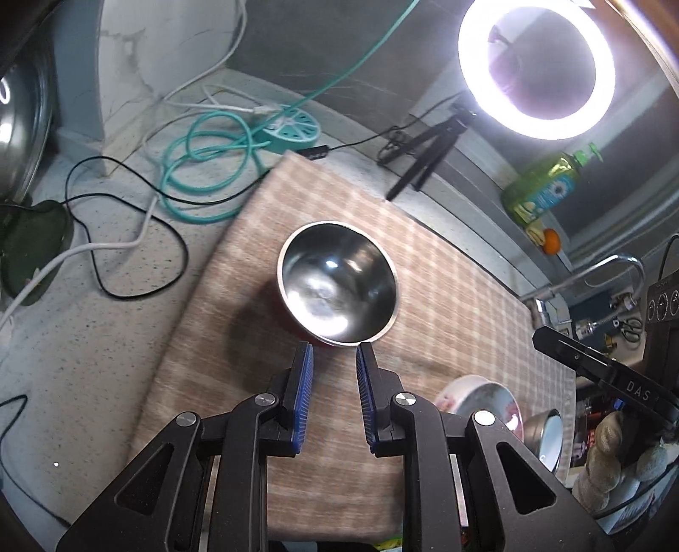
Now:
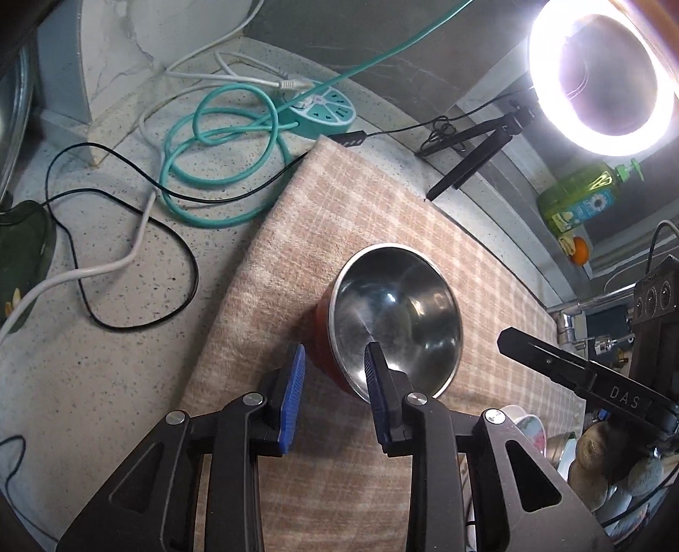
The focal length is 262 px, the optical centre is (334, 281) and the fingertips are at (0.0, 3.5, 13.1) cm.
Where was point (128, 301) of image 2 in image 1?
[132, 277]
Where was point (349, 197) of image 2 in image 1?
[309, 197]
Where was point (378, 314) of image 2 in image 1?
[325, 278]
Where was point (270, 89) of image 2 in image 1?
[246, 115]
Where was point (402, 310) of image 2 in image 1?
[345, 274]
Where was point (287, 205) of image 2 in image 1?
[256, 202]
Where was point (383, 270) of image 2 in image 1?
[325, 242]
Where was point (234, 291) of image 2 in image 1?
[213, 262]
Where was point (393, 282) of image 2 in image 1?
[335, 251]
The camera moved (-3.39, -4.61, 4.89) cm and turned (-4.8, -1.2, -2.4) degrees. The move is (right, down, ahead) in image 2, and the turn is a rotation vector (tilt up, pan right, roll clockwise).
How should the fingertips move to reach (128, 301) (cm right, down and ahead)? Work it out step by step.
Match in image 1: (132, 277)
Lens distortion: too large to triangulate
Depth by eye: about 16.0 cm
Right of the camera: about -16.4 cm
Down from the camera: about 1.6 cm
From the fingertips = (right, down, depth) - fingertips = (-16.4, 1.6, 16.0) - (0.0, 3.5, 13.1) = (-16.4, -1.9, 2.9) cm
Would the fingertips close on that exact spot? no
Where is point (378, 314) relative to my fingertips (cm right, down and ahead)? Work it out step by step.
Match in image 1: (325, 278)
Lens distortion: small
Without the rotation = (325, 278) rotated by (4.8, 1.2, 2.4) degrees = (331, 256)
Disparity in y = 256 - 314 = -58 px
Pixels from centre = 256 - 281 = -25 px
Depth = (focal length * move down - pixels from centre * move ahead) / disparity = (262 * (-4.61) - (-25) * 4.89) / (-58) = (-1207.82 - (-122.25)) / (-58) = -1085.57 / (-58) = 18.7 cm
Right of the camera = (x - centre x) * depth / focal length = (378 - 334) * 18.7 / 262 = 3.1 cm
Down from the camera = (y - centre y) * depth / focal length = (314 - 281) * 18.7 / 262 = 2.4 cm
From the fingertips = (right, down, depth) - fingertips = (3.1, 2.4, 18.7) - (0.0, 3.5, 13.1) = (3.1, -1.1, 5.6) cm
Would the fingertips close on that exact spot? no
